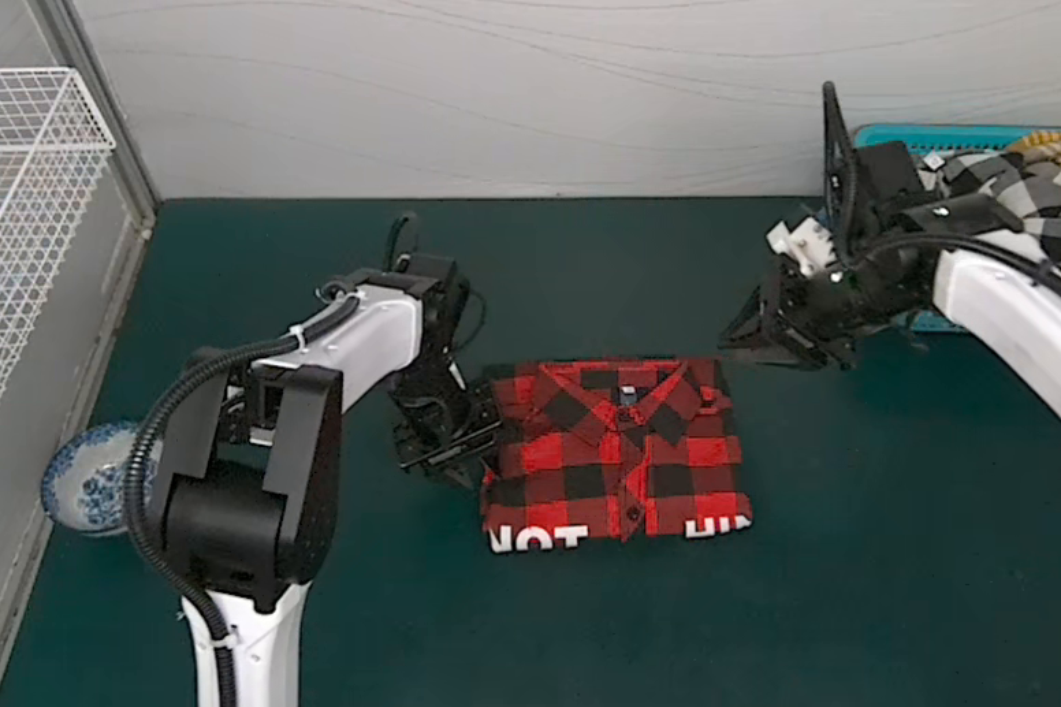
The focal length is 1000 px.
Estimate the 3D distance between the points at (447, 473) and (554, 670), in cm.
19.7
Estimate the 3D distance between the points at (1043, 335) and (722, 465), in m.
0.42
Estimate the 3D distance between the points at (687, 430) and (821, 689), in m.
0.27
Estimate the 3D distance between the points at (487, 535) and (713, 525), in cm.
21.1
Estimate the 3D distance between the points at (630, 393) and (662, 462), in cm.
8.4
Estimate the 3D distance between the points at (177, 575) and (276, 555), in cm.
6.7
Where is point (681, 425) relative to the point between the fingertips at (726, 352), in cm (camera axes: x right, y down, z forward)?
-3.3, 7.9, 8.6
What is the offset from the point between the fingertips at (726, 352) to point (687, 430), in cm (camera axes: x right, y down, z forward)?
-2.7, 8.3, 8.9
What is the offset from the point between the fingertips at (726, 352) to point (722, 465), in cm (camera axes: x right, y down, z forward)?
0.4, 11.3, 5.7
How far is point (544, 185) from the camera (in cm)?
125.6
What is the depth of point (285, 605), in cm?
59.5
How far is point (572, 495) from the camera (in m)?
0.96
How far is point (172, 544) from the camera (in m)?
0.57
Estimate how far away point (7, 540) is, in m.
0.96
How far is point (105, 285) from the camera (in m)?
1.20
